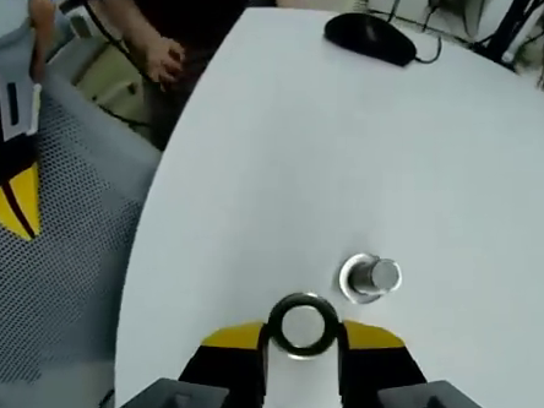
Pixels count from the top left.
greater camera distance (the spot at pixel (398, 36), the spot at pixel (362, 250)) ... The spot at pixel (398, 36)
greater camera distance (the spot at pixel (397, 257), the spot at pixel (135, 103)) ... The spot at pixel (135, 103)
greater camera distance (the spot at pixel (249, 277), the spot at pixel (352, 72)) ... The spot at pixel (352, 72)
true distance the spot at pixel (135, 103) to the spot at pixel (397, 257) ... 161cm
